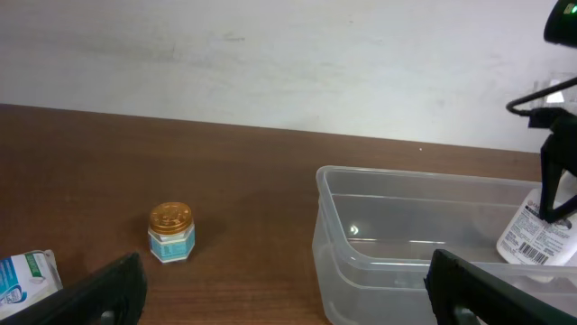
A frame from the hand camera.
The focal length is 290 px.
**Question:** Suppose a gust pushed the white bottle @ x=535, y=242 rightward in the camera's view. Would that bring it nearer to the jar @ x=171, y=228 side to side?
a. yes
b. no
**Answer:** b. no

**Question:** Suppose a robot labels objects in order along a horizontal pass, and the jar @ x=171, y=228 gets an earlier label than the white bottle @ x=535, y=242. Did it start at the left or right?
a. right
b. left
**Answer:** b. left

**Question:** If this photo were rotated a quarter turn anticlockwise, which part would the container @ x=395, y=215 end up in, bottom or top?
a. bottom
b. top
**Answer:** b. top

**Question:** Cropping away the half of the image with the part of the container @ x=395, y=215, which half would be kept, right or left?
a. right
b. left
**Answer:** b. left

